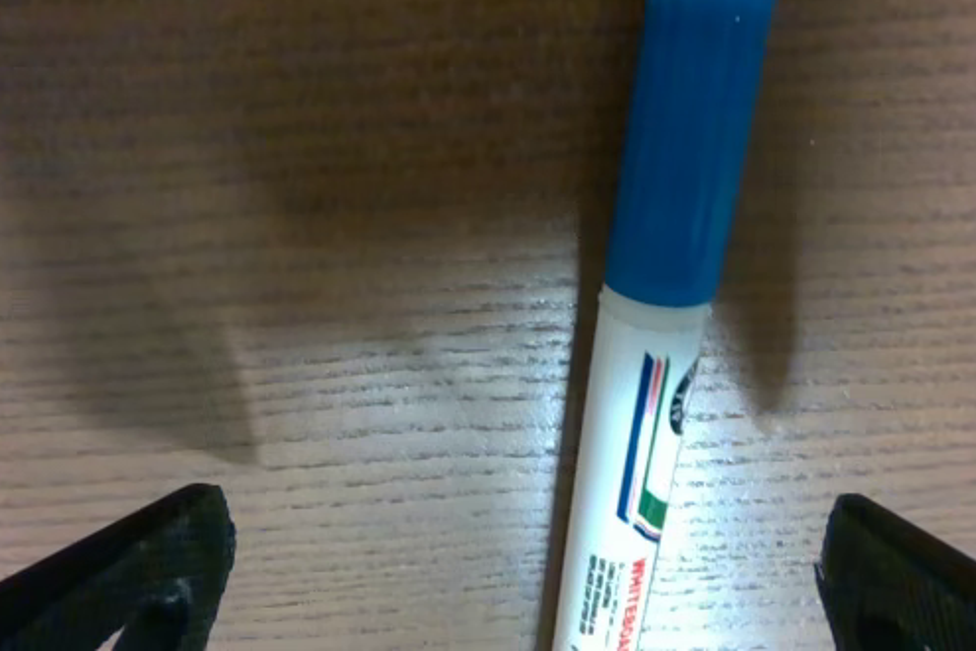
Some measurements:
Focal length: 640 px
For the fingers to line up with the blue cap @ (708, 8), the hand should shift 0.022 meters to the right.
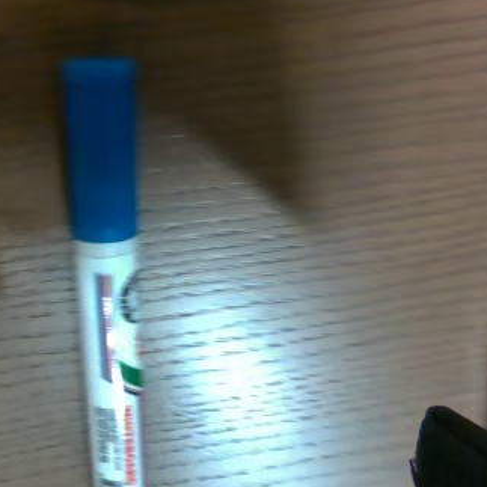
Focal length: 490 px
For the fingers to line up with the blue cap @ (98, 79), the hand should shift 0.017 meters to the left.
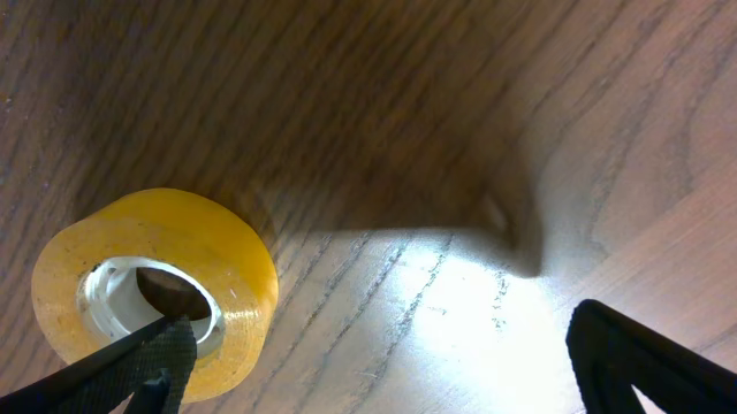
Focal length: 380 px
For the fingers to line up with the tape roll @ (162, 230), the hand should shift 0.045 meters to the left.
